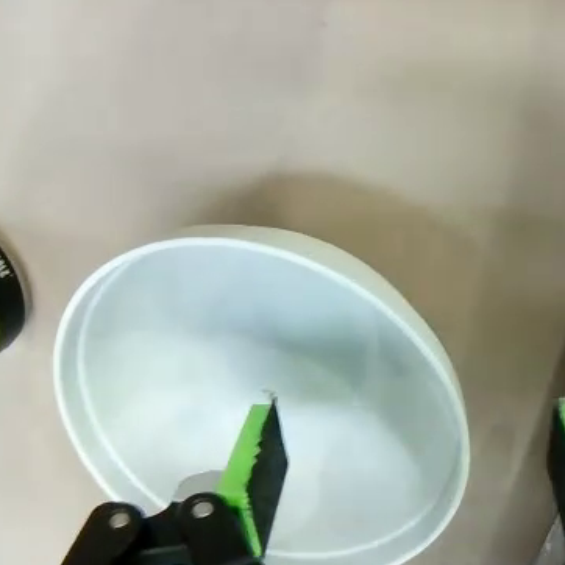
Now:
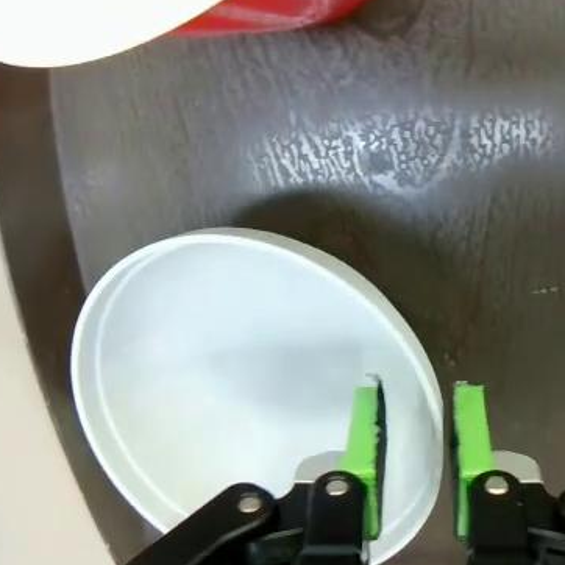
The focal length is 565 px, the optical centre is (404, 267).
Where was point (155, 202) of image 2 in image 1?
out of view
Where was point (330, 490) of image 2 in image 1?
on the gripper
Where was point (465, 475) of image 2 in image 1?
on the gripper
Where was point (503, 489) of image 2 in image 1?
on the gripper
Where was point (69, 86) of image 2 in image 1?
out of view
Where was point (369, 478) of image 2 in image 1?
on the gripper
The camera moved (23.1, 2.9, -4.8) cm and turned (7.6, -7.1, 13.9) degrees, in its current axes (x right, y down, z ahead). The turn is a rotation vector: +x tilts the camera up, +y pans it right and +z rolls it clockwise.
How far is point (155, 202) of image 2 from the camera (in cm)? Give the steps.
Same point in image 1: out of view, so can't triangulate
Depth by eye ≈ 18.7 cm
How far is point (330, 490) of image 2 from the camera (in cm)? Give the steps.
Same point in image 1: it moves with the camera, so can't triangulate
Depth by eye ≈ 9.9 cm
